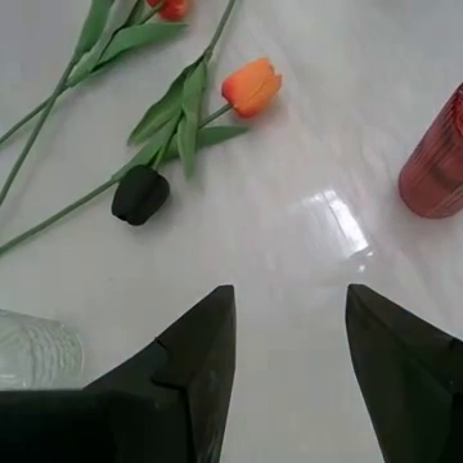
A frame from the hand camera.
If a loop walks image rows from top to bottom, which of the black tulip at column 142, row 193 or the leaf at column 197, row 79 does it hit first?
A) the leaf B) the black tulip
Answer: A
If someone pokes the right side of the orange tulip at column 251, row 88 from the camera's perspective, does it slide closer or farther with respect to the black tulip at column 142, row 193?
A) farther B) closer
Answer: B
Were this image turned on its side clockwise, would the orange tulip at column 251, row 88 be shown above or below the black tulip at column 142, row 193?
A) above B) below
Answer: B
